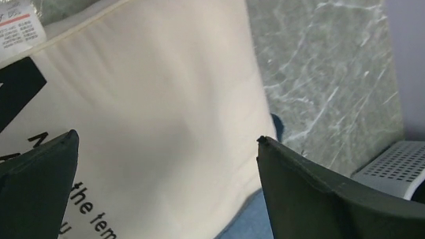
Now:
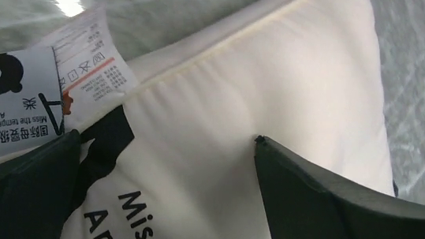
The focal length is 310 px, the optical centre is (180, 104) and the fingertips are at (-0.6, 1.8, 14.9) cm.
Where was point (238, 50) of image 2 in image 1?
[127, 12]
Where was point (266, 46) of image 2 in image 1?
[150, 8]
